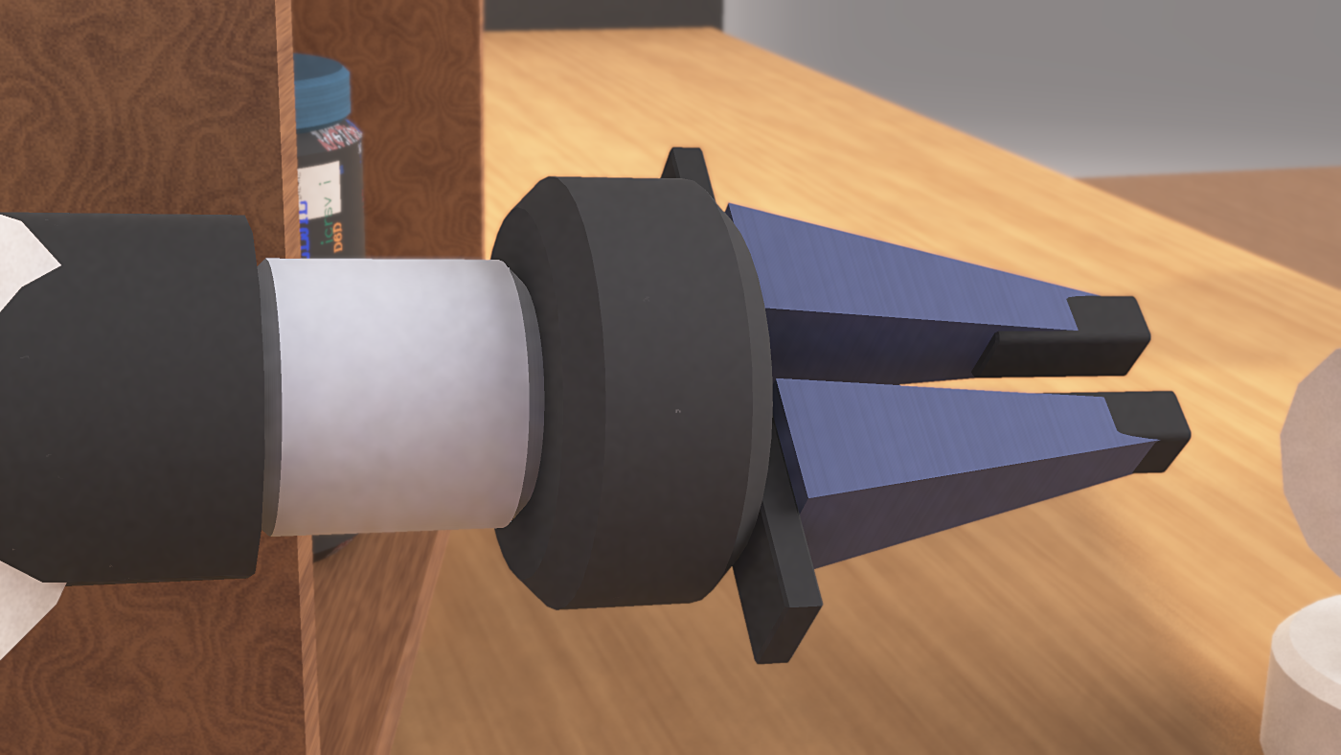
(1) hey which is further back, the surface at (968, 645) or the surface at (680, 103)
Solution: The farther one is the surface at (680, 103).
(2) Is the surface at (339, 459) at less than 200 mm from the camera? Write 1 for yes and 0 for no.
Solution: 0
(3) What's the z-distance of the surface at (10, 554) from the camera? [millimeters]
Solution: The surface at (10, 554) sits about 261 mm away.
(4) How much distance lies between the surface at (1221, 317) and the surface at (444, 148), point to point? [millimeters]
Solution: It's about 403 mm.
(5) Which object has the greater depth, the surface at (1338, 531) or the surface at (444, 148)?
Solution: That would be the surface at (444, 148).
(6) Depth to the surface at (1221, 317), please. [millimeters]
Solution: Around 924 mm.
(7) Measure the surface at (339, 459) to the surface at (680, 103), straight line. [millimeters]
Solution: Approximately 1225 mm.
